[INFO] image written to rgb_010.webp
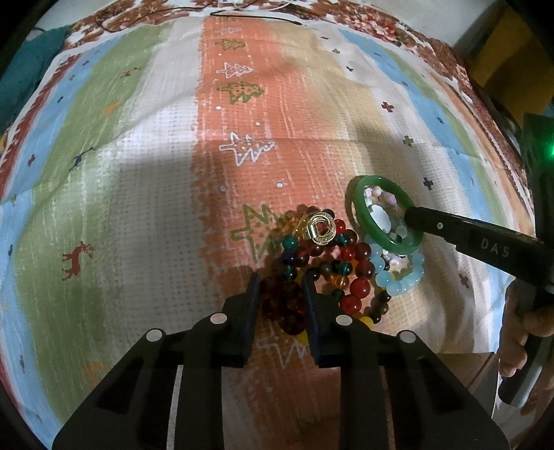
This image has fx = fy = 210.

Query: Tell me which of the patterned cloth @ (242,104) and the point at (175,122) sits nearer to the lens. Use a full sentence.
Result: In the depth comparison of the patterned cloth @ (242,104) and the point at (175,122), the closer one is the point at (175,122).
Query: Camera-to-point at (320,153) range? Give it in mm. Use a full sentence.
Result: As far as I can tell, the point at (320,153) is 167mm from the camera.
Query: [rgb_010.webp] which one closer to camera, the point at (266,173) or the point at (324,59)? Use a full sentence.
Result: Of the point at (266,173) and the point at (324,59), nearest the camera position is the point at (266,173).
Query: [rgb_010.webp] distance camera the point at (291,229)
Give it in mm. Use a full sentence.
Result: The distance between the lens and the point at (291,229) is 138mm.
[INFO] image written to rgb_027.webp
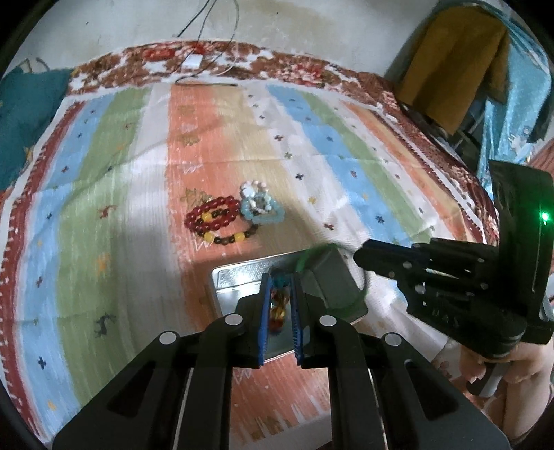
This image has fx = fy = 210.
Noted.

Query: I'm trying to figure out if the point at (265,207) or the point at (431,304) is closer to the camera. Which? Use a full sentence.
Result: Of the point at (265,207) and the point at (431,304), the shallower in depth is the point at (431,304).
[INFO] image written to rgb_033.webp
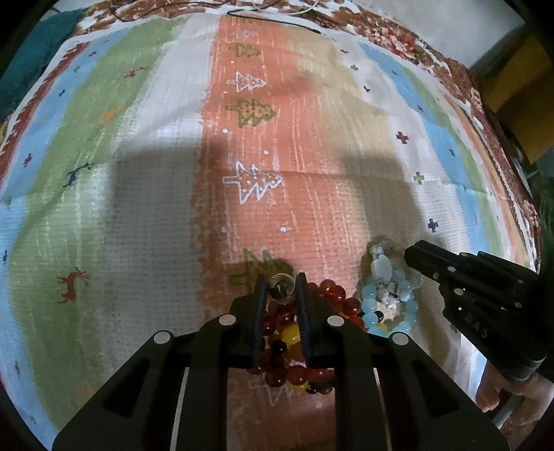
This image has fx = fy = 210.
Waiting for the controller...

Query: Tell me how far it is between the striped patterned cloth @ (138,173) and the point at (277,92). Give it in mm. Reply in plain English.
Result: Straight-line distance, the striped patterned cloth @ (138,173) to the point at (277,92): 154mm.
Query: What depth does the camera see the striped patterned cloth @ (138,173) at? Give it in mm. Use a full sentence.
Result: The z-distance from the camera to the striped patterned cloth @ (138,173) is 122mm.
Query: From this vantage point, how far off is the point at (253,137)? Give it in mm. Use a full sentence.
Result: Relative to the camera, the point at (253,137) sits at a depth of 158mm.
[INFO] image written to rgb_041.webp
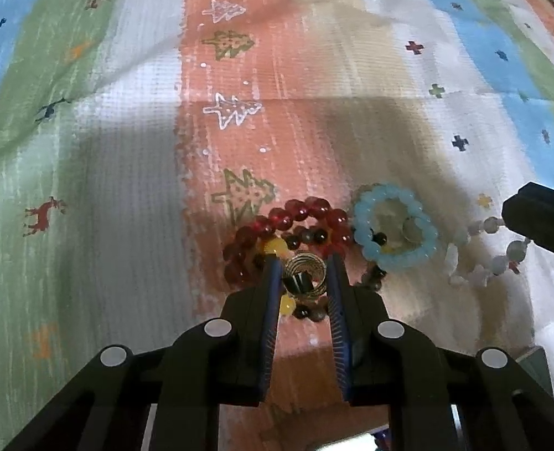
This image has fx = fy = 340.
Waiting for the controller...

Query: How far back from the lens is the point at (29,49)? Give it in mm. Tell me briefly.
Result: Measured from the camera, the point at (29,49) is 233mm away.
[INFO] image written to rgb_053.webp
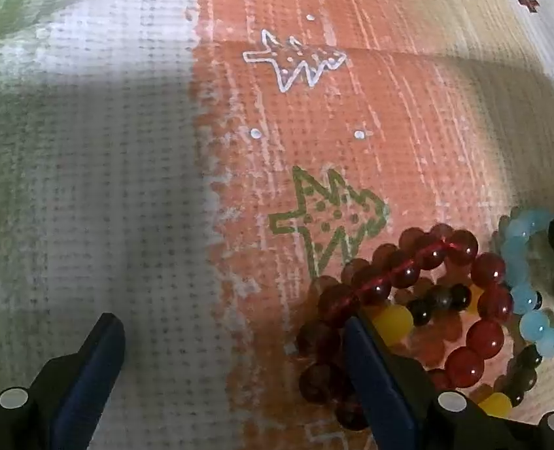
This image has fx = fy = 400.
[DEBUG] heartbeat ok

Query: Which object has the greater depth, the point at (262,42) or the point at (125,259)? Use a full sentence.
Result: Between the point at (125,259) and the point at (262,42), the one that lies farther from the camera is the point at (262,42).
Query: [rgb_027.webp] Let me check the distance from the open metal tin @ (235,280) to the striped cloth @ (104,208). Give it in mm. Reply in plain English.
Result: Straight-line distance, the open metal tin @ (235,280) to the striped cloth @ (104,208): 226mm.
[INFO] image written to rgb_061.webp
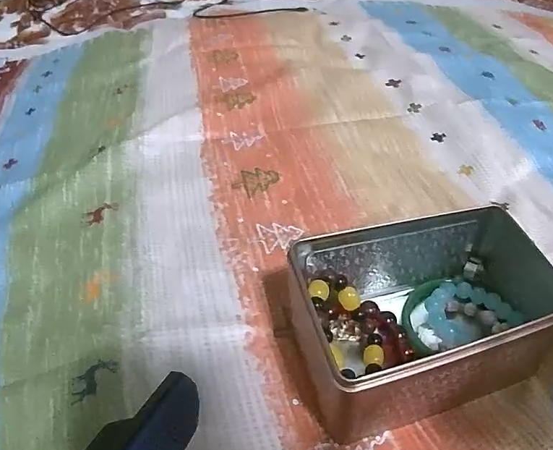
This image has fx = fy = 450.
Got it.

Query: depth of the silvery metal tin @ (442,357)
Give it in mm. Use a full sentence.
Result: Along the camera's viewing axis, the silvery metal tin @ (442,357) is 181mm out.
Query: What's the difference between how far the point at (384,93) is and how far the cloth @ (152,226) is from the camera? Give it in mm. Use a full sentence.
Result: Along the depth axis, the point at (384,93) lies beyond the cloth @ (152,226) by 142mm.
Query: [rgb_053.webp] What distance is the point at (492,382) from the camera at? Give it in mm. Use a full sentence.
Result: From where the picture was taken, the point at (492,382) is about 126mm away.
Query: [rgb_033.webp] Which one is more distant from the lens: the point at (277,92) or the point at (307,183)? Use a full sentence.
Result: Of the pair the point at (277,92) and the point at (307,183), the one farther out is the point at (277,92).
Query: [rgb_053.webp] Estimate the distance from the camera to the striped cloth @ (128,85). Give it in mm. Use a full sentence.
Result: From where the picture was taken, the striped cloth @ (128,85) is about 136mm away.
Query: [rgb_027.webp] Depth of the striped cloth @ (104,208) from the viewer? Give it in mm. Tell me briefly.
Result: The depth of the striped cloth @ (104,208) is 230mm.
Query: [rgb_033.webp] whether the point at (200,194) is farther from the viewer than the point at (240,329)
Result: yes
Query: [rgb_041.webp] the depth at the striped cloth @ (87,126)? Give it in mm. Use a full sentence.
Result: Along the camera's viewing axis, the striped cloth @ (87,126) is 211mm out.
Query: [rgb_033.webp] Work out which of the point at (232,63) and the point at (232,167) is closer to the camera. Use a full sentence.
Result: Of the point at (232,167) and the point at (232,63), the one nearer the lens is the point at (232,167).
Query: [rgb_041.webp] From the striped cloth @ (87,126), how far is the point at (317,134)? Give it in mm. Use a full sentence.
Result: The point at (317,134) lies at a distance from the striped cloth @ (87,126) of about 170mm.
